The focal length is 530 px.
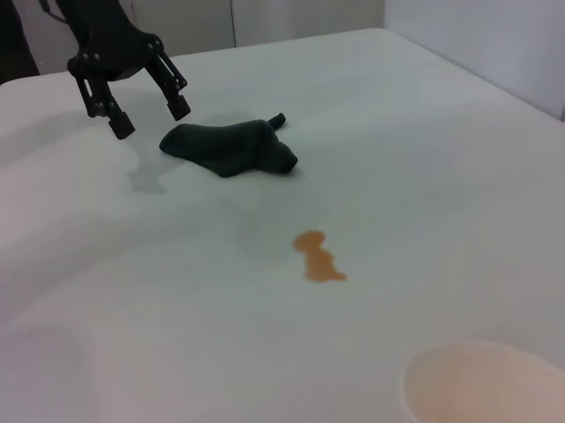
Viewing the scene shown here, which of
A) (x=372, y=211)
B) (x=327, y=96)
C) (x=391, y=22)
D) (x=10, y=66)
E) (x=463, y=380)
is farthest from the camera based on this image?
(x=10, y=66)

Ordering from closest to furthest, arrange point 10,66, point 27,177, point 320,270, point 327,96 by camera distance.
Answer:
1. point 320,270
2. point 27,177
3. point 327,96
4. point 10,66

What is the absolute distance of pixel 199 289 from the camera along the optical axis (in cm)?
38.3

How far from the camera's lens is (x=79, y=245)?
16.88 inches

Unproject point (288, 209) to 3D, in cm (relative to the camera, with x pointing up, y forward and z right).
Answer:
(0.4, 46.3, 0.0)

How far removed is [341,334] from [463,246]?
13.5 cm

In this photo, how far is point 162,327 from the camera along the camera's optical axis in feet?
1.164

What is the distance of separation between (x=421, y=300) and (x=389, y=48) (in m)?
0.520

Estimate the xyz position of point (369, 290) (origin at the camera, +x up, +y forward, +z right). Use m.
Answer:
(-0.055, 0.379, 0.057)

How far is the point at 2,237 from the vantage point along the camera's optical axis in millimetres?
440

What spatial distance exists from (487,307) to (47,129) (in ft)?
1.612

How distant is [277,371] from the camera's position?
0.323 m

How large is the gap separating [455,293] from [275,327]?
0.422 feet

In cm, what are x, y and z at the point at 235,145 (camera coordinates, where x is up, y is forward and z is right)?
(6.4, 50.6, -5.0)

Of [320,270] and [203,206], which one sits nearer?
[320,270]

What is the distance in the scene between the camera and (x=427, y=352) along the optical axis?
0.333m

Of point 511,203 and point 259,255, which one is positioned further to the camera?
point 511,203

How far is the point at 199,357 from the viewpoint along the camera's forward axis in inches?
13.11

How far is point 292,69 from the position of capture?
2.399ft

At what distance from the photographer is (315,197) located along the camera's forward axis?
0.476 m

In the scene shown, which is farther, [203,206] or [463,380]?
[203,206]

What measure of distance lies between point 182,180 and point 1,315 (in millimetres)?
196

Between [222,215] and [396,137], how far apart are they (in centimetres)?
21.9
